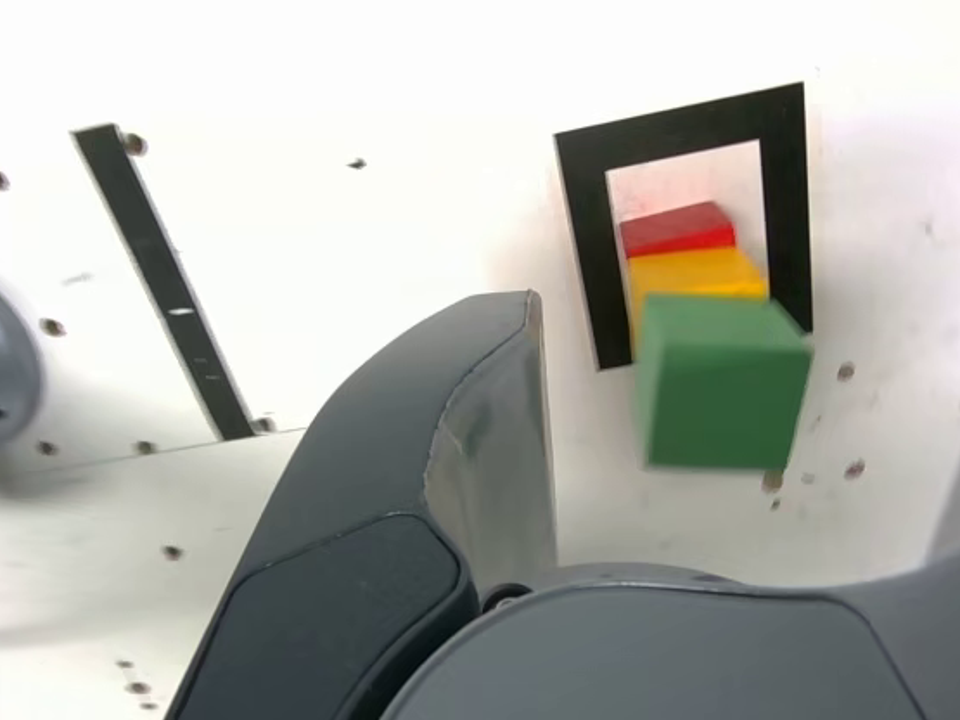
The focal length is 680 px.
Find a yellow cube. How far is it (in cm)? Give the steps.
Position in the image: (720, 272)
Edges: (632, 296), (751, 263)
Apparent size = sqrt((751 - 632)**2 + (296 - 263)**2) = 123 px
True size ~ 4.3 cm
Depth = focal length * true size / apparent size = 680 * 4.3 / 123 = 23.8 cm
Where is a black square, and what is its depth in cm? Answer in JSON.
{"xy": [767, 116], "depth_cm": 26.2}
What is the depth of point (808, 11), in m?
0.246
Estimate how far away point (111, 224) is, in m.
0.287
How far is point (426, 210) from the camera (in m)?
0.281
